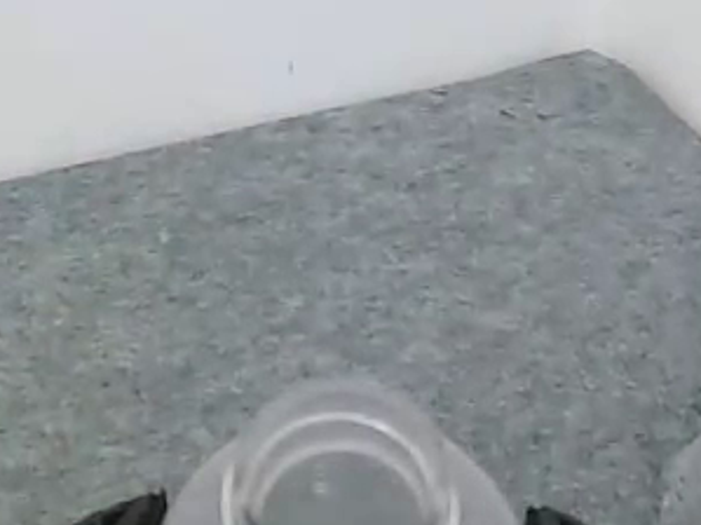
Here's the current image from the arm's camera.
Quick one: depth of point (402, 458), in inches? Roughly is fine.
5 inches
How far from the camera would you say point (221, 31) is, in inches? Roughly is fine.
23 inches
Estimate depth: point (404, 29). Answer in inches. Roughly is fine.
25 inches
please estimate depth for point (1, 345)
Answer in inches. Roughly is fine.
18 inches
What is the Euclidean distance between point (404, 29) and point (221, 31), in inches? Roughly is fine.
5 inches
